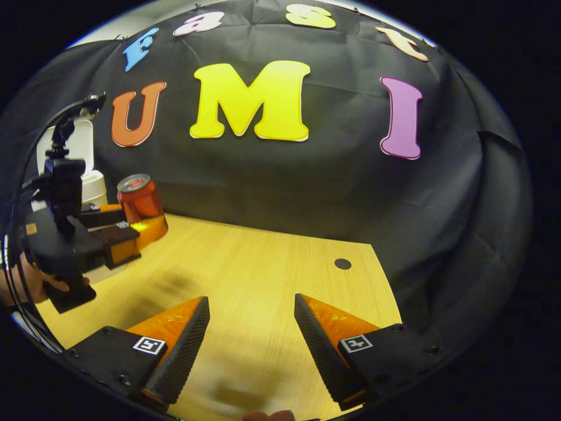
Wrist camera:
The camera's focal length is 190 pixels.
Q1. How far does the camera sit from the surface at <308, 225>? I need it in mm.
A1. 621 millimeters

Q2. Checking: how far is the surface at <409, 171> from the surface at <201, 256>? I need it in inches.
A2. 27.1 inches

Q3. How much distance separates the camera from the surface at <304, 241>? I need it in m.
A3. 0.612 meters

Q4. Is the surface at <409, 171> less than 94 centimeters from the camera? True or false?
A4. True

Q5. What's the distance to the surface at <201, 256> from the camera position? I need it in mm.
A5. 465 millimeters

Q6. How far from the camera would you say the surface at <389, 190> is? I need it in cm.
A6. 51.7 centimeters

